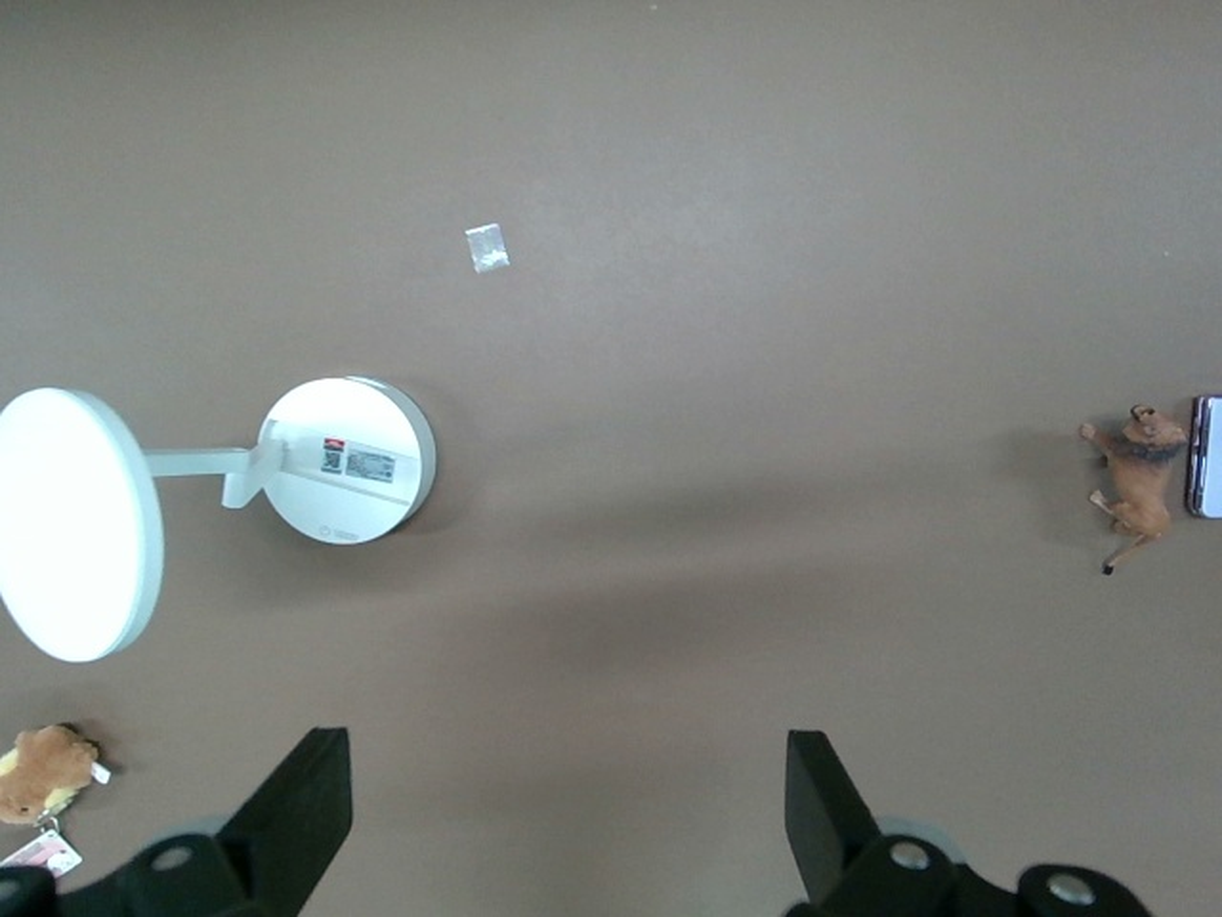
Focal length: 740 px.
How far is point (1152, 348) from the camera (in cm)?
51.0
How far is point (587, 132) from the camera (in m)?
0.505
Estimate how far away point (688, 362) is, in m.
0.525
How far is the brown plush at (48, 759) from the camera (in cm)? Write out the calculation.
Physical size ≈ 6.9 cm
Edge pixels: (48, 726), (48, 814)
Size in pixels = 814 - 726 = 88 px
Distance = focal length * physical size / size in pixels = 740 * 6.9 / 88 = 58.0 cm
